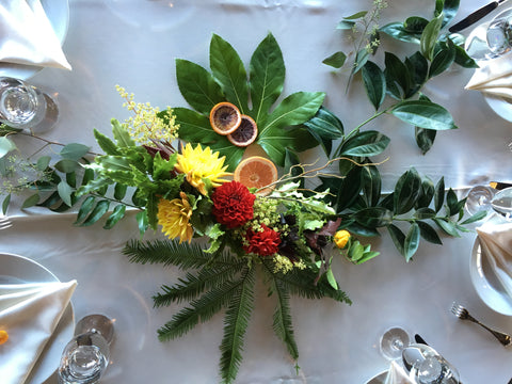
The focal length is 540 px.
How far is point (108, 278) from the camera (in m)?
1.056
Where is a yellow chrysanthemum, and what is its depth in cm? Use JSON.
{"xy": [202, 166], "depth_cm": 85.9}
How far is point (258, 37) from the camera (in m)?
1.079
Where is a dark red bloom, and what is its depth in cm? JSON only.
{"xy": [233, 204], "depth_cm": 85.6}
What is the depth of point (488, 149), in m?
1.119
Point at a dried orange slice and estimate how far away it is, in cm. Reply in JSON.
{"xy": [256, 174], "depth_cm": 102.9}
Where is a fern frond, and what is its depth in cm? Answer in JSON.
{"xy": [173, 254], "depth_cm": 104.6}
